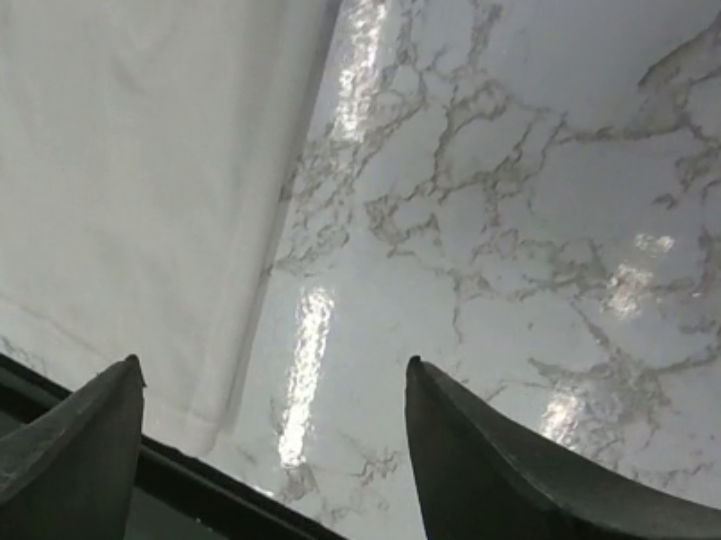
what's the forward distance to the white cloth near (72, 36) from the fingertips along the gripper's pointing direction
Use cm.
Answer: Projected onto the approach axis, the distance from the fingertips to the white cloth near (72, 36) comes to 10.5 centimeters.
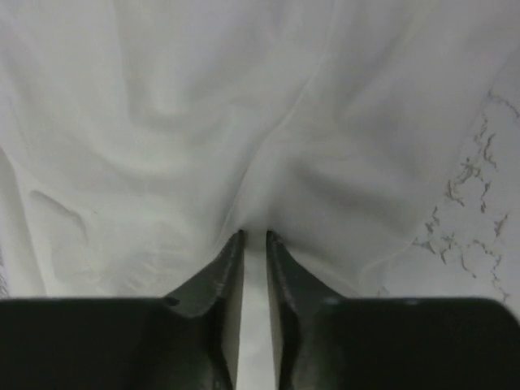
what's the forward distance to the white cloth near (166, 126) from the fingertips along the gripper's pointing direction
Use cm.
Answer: Projected onto the approach axis, the distance from the fingertips to the white cloth near (166, 126) comes to 3.8 centimeters.
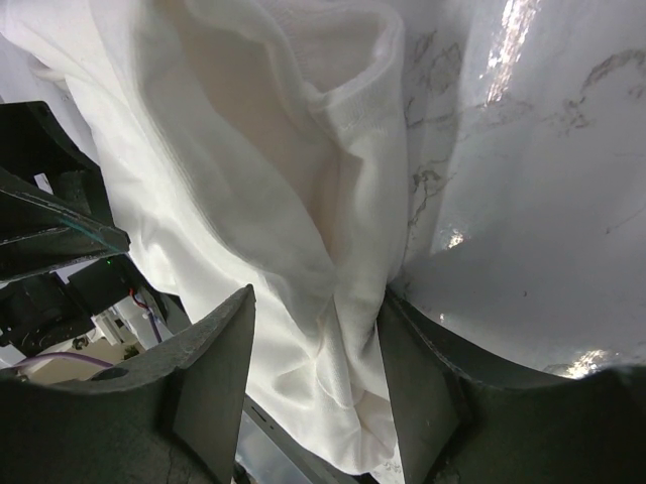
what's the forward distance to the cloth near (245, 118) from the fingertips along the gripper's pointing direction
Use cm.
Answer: Projected onto the approach axis, the distance from the fingertips to the cloth near (245, 118) comes to 2.3 centimeters.
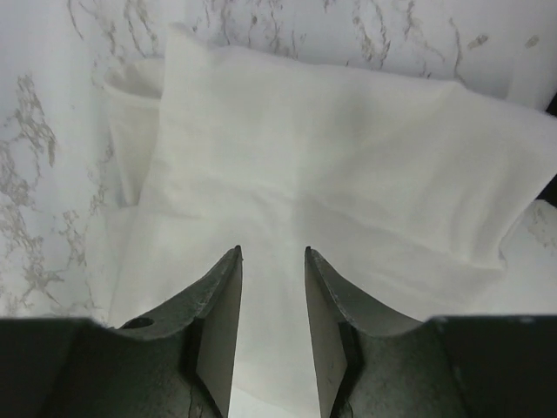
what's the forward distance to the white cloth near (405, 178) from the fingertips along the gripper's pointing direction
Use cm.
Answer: Projected onto the approach axis, the distance from the fingertips to the white cloth near (405, 178) comes to 5.6 centimeters.
